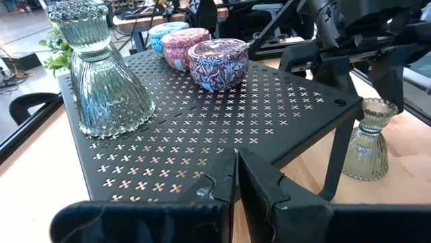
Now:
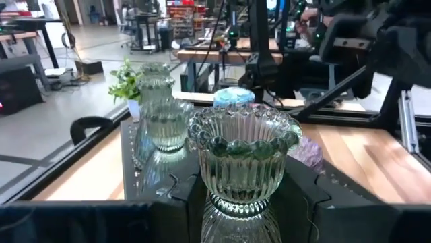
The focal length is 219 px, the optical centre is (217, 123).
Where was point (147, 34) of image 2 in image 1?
hidden
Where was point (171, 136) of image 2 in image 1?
[88, 38]
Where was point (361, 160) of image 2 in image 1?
hidden
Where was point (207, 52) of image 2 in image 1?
[151, 18]
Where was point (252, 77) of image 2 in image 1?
[193, 23]
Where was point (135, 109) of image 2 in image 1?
hidden
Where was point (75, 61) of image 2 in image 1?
[2, 58]
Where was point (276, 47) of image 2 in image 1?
[221, 2]
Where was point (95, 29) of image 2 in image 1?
[16, 18]
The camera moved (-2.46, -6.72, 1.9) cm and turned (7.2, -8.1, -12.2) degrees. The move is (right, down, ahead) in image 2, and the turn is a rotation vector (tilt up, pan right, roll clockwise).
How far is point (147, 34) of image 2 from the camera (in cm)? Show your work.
In image 1: hidden, so can't triangulate
Depth ≈ 524.6 cm
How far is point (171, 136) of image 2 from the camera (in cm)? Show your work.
In image 1: (88, 38)
Lens distortion: small
Corrected for the turn = (88, 38) rotated by (-7.2, 8.1, 12.2) degrees = (146, 53)
Shift in y = 53 - 136 = -83 px
Pixels from centre = 53 - 123 = -70 px
Depth = (focal length * move down - pixels from centre * move ahead) / shift = (219 * (-6.72) - (-70) * 1.9) / (-83) = (-1471.68 - (-133)) / (-83) = -1338.68 / (-83) = 16.1 cm
